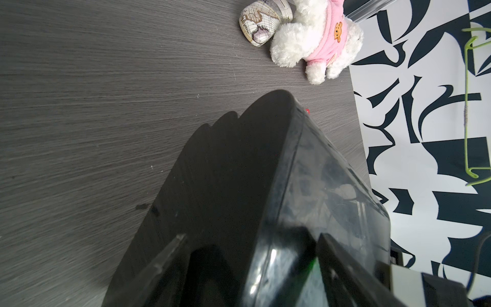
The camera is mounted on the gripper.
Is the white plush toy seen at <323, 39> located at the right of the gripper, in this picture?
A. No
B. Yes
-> B
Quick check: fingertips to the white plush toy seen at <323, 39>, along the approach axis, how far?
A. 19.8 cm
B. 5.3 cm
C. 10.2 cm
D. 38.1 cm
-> D
